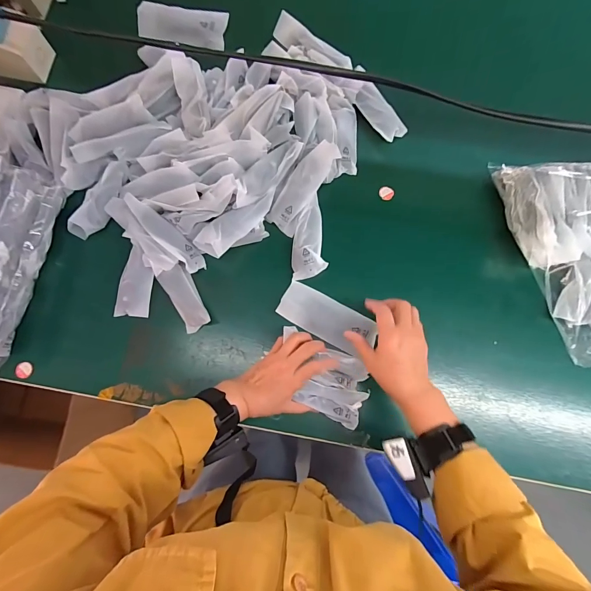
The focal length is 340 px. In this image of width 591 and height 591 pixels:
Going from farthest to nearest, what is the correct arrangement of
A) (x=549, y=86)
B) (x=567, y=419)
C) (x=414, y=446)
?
(x=549, y=86) → (x=567, y=419) → (x=414, y=446)

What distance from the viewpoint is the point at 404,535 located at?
10.04 inches

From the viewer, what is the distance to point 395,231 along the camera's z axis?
1.921 ft

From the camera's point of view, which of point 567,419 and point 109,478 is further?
point 567,419

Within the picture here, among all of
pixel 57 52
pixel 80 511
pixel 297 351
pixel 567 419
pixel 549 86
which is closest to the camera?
pixel 80 511

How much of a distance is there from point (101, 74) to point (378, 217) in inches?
24.52

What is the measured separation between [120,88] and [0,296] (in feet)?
1.286

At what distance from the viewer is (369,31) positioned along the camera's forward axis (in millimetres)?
638

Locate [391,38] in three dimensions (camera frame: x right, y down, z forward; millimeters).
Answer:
(179, -481, 642)

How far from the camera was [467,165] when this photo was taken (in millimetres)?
582

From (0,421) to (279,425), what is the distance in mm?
1190

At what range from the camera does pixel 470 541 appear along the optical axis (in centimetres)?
32.8

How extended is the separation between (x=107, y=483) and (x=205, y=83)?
59.4 cm

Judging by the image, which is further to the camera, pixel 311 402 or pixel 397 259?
pixel 397 259

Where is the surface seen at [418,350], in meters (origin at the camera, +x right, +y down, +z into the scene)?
(0.158, 0.071, 0.445)

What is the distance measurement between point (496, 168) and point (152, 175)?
55.5 centimetres

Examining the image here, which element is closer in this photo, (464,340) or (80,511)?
(80,511)

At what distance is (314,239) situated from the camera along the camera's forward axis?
1.774 feet

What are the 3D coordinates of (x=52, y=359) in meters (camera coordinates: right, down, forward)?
(-0.431, 0.114, 0.581)

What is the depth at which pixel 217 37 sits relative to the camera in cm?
61.1

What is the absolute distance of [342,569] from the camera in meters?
0.218

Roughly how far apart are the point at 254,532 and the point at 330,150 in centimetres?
48.8

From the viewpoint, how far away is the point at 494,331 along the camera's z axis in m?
0.552
